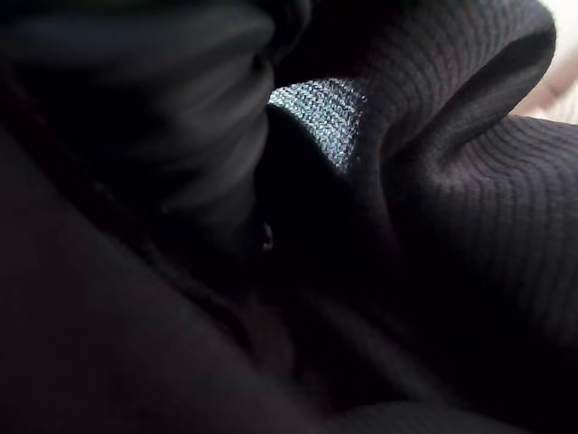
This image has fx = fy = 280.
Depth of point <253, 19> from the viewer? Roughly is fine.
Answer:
Maybe 5 cm.
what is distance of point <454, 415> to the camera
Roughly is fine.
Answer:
It's about 7 cm away.
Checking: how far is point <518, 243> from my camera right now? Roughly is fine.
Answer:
That's 7 cm.
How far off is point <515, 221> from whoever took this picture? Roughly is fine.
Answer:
That's 7 cm.
